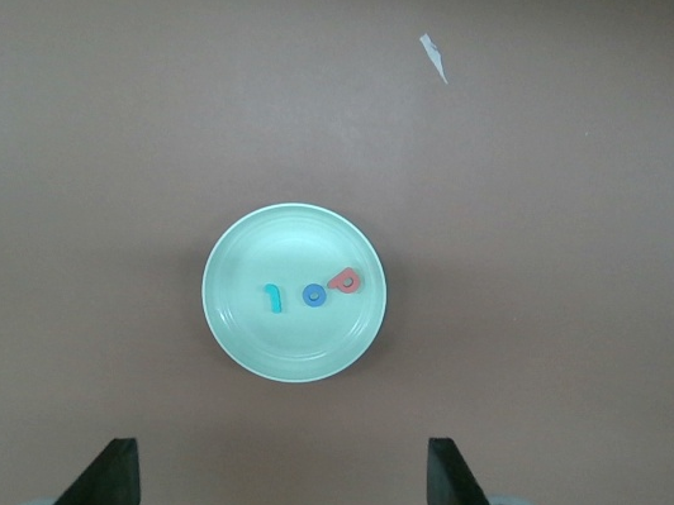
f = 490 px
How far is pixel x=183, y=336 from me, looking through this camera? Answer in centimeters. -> 55.5 cm
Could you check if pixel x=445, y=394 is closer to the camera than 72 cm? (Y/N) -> Y
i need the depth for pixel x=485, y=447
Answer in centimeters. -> 58.4 cm
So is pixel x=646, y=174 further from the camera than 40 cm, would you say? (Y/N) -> Y
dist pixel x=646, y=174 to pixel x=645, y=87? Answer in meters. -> 0.089 m
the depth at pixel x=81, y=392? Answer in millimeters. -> 562 mm
